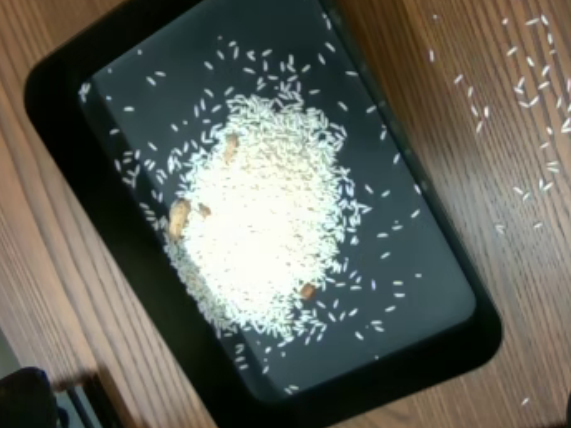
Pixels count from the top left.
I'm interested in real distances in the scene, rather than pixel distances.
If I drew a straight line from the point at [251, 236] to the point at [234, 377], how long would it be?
102 millimetres
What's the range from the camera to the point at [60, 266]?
390 millimetres
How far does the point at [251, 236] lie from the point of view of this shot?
349 millimetres
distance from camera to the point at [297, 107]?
324 millimetres
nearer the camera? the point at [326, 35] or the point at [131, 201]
The point at [326, 35]
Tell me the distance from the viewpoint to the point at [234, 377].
375 millimetres
